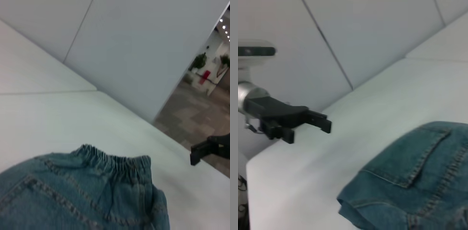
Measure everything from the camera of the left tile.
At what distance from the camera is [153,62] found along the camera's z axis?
91.9cm

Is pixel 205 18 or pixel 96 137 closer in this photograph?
pixel 96 137

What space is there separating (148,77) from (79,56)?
0.259 metres

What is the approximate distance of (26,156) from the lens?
1.413 feet

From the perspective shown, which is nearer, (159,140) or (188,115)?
(159,140)

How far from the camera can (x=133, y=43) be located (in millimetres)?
935

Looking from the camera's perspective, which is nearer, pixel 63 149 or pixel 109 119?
pixel 63 149

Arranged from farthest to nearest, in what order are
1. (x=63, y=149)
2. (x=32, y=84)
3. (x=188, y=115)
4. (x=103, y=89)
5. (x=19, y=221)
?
1. (x=188, y=115)
2. (x=103, y=89)
3. (x=32, y=84)
4. (x=63, y=149)
5. (x=19, y=221)

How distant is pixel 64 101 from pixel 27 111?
15.5 centimetres

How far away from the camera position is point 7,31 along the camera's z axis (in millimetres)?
1045

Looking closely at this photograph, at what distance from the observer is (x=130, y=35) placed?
3.071 feet

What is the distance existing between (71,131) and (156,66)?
441 mm

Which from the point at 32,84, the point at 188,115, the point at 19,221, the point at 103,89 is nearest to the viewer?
the point at 19,221

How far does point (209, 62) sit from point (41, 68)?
5902mm

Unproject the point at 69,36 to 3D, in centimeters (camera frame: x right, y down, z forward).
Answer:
(-16.1, -27.5, 102.4)

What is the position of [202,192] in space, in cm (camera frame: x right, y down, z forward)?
(18.4, 16.4, 62.9)

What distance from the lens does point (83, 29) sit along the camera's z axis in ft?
3.277

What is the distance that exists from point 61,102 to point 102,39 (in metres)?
0.372

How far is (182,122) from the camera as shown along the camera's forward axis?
4.187 m

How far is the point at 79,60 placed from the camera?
102.1 cm

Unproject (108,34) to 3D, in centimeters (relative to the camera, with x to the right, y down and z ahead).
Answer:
(-2.1, -26.4, 96.4)

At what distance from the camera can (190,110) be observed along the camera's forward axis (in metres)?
5.111

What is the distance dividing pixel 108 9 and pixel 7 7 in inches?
16.83
